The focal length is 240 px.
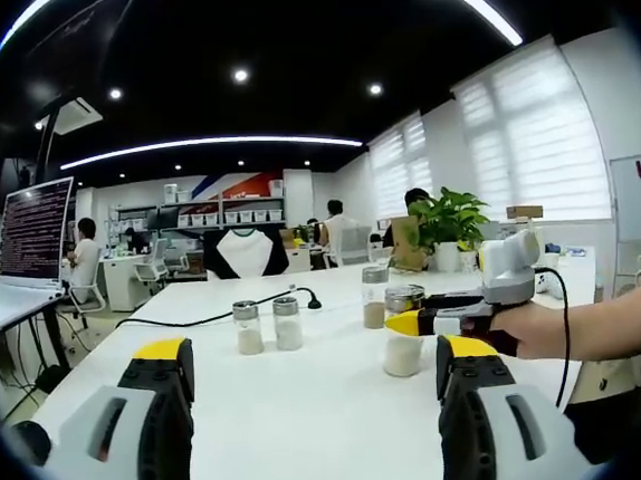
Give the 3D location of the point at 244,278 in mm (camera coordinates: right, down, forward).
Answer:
(-378, 191, 1111)

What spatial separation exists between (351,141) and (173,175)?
12.888 ft

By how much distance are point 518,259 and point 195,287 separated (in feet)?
3.48

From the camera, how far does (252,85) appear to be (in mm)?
2455

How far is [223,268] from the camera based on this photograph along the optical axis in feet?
3.64

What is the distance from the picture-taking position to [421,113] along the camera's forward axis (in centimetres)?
276.7

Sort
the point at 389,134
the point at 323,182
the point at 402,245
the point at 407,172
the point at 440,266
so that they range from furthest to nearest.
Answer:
the point at 323,182 > the point at 389,134 > the point at 407,172 > the point at 402,245 > the point at 440,266

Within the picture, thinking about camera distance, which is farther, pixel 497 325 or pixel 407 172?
pixel 407 172

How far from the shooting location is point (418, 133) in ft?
9.66

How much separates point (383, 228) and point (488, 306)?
13.126ft

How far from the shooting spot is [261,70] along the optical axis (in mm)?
2187

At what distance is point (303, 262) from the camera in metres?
2.91

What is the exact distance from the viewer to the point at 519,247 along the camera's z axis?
0.16 metres

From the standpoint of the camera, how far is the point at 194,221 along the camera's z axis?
4.48 metres

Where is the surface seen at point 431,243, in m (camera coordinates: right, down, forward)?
(0.463, 0.017, 0.902)

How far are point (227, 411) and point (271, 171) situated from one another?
5.46 metres

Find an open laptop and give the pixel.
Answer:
(30,240)

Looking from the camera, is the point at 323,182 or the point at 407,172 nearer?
the point at 407,172
